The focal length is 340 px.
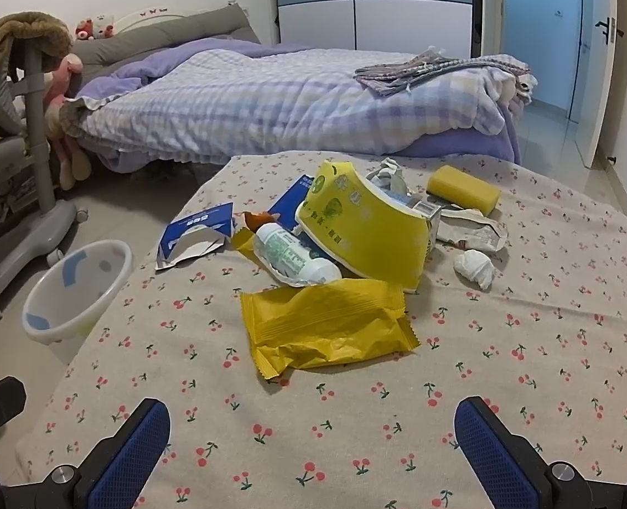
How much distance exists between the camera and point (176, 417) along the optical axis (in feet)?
0.680

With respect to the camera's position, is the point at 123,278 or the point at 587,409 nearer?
the point at 587,409

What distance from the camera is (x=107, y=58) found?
1361mm

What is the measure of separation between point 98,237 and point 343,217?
112.4cm

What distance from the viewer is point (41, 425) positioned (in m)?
0.201

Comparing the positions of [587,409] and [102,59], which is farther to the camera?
[102,59]

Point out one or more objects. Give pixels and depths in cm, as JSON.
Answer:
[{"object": "torn blue box", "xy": [196, 238], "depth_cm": 36.5}, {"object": "yellow sponge", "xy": [465, 187], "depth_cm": 39.0}, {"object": "bent yellow carton", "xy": [364, 232], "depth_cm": 26.7}, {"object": "crumpled yellow wrapper", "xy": [325, 327], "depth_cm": 24.6}, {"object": "white wad", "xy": [475, 268], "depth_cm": 28.9}, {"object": "white bottle", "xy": [292, 258], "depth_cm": 29.1}]

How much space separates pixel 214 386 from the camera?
0.229 m

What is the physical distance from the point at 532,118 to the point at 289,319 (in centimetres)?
323.0

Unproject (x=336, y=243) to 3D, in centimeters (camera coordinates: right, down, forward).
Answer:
(1.9, -0.9, 28.3)

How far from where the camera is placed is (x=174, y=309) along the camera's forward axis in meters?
0.297

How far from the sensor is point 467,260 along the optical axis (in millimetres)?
297

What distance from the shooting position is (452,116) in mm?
455

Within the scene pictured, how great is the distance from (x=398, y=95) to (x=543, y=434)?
18.94 inches

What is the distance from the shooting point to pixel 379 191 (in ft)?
0.838

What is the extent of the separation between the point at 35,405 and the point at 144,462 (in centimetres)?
78.2

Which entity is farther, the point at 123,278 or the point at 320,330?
the point at 123,278

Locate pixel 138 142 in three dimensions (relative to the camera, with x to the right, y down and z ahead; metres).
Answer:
(-0.579, -0.395, 1.000)
